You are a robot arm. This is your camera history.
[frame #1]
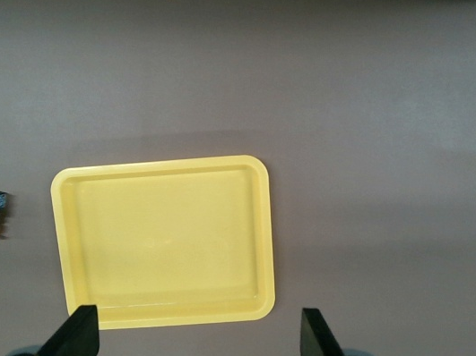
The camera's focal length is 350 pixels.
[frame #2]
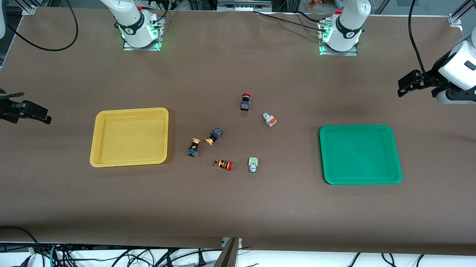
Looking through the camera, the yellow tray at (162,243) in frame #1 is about 56 cm away.
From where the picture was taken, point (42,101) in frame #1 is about 53 cm away.
